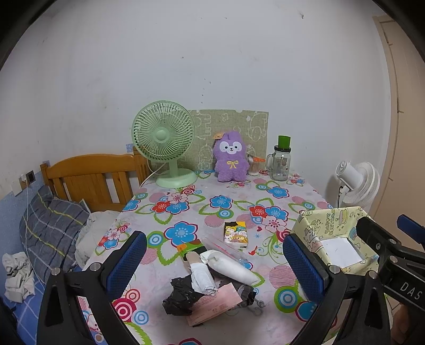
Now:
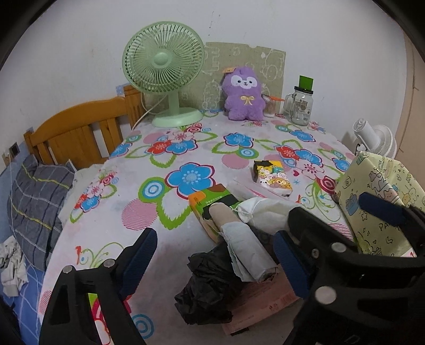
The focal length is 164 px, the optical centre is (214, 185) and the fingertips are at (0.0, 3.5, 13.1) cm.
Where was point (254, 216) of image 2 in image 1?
[208, 260]
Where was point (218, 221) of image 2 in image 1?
[189, 261]
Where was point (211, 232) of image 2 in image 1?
[188, 268]
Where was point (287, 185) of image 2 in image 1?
[244, 240]
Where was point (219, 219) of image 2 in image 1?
[189, 261]
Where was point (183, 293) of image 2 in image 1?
[167, 298]
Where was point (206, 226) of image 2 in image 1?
[185, 265]
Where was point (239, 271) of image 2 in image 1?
[194, 287]
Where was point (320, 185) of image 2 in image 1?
[278, 236]
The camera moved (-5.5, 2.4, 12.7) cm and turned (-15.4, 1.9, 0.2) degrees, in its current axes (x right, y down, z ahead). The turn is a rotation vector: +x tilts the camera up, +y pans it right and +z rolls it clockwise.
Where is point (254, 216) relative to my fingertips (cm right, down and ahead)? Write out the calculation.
In image 1: (208, 260)
Lens distortion: small
Corrected for the turn = (208, 260) rotated by (15.4, -1.9, -0.2) degrees = (203, 212)
Shift in x = 203 - 254 = -51 px
Pixels from centre = 203 - 214 = -11 px
Depth = (focal length * move right - pixels from centre * move ahead) / shift = (164 * (-5.5) - (-11) * 12.7) / (-51) = (-902 - (-139.7)) / (-51) = -762.3 / (-51) = 14.9 cm
Right of the camera ≈ 3.8 cm
Down from the camera ≈ 3.0 cm
Offset = (right, down, depth) - fingertips = (3.8, 3.0, 14.9) - (0.0, 3.5, 13.1) = (3.8, -0.5, 1.8) cm
Would the fingertips close on that exact spot? no
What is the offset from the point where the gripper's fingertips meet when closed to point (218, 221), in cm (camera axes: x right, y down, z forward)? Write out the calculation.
In image 1: (189, 261)
Lens distortion: too large to triangulate
Depth ≈ 15.8 cm
Right of the camera = (x - centre x) * depth / focal length = (218 - 214) * 15.8 / 164 = 0.4 cm
Down from the camera = (y - centre y) * depth / focal length = (221 - 185) * 15.8 / 164 = 3.5 cm
Offset = (right, down, depth) - fingertips = (0.4, 3.5, 15.8) - (0.0, 3.5, 13.1) = (0.4, 0.0, 2.7) cm
Would the fingertips close on that exact spot? no
